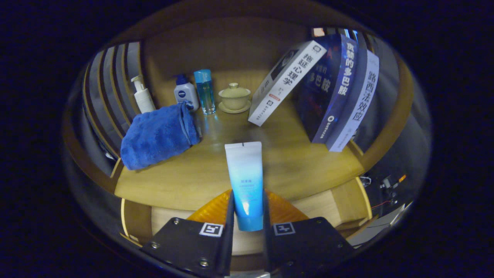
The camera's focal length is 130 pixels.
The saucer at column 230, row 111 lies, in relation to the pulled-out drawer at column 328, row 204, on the left side of it in the image.
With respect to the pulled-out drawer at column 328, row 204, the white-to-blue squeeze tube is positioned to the left in the frame.
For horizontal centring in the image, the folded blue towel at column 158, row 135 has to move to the right.
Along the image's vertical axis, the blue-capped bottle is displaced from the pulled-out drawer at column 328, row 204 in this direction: up.
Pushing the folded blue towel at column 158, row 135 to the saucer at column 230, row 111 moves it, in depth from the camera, farther
